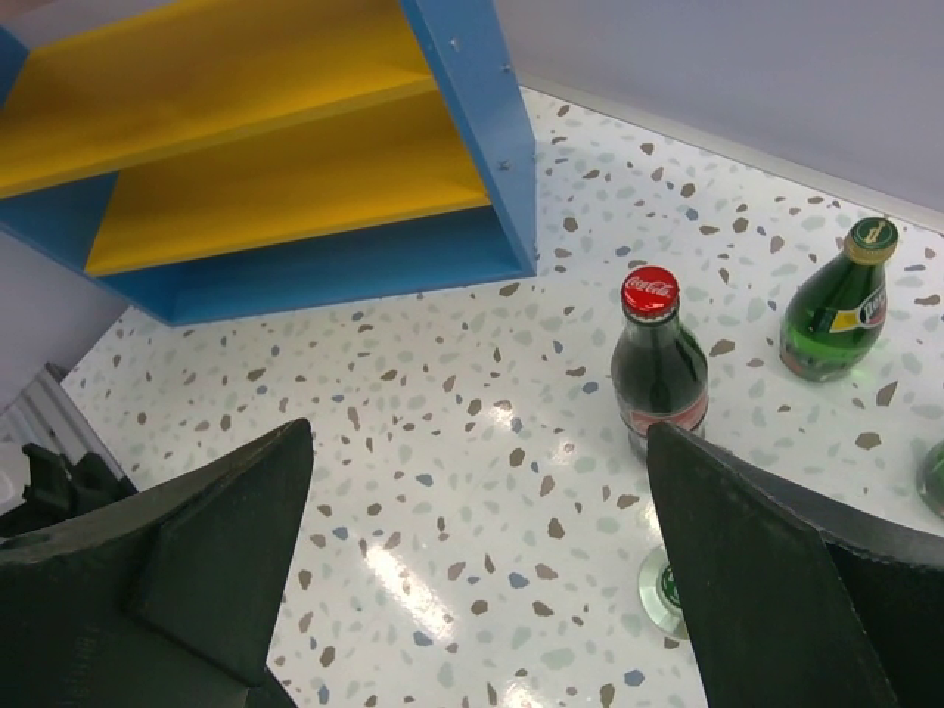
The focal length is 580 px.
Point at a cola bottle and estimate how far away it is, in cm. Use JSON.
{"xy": [658, 369], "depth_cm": 33.5}
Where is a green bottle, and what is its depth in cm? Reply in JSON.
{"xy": [834, 310], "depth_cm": 41.0}
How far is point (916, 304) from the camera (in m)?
0.509
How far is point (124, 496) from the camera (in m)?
0.687
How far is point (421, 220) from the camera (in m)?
0.717
